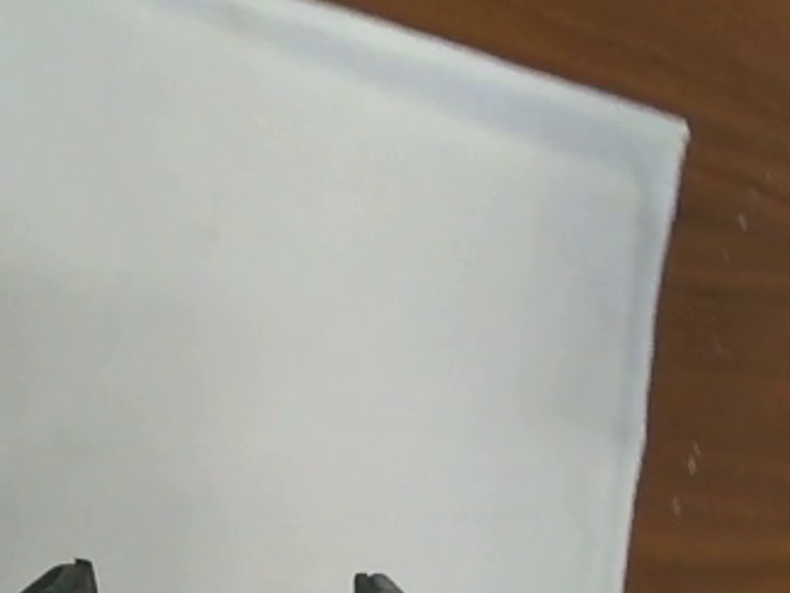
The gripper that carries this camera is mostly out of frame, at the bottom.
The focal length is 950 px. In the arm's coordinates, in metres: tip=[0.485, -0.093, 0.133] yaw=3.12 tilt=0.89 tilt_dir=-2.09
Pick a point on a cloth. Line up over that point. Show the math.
Cloth: pixel (91, 280)
Going straight down, the gripper lands at: (8, 492)
Gap right in the image: about 0.023 m
Gap up in the image: about 0.056 m
Image right, in the arm's axes = (cos(yaw), sin(yaw)) = (cos(3.12), sin(3.12)) = (-1.000, 0.022)
Image up, in the arm's axes = (-sin(yaw), cos(yaw)) = (-0.022, -1.000)
Move = gap right * image right + gap up * image up = 0.023 * (-1.000, 0.022) + 0.056 * (-0.022, -1.000) = (-0.024, -0.055) m
Goal = tip + move = (0.485, -0.093) + (-0.024, -0.055) = (0.461, -0.148) m
Distance to move = sqrt((-0.024)^2 + (-0.055)^2) = 0.060 m
Lined up already (within 0.02 m)? 0.060 >= 0.02, so no
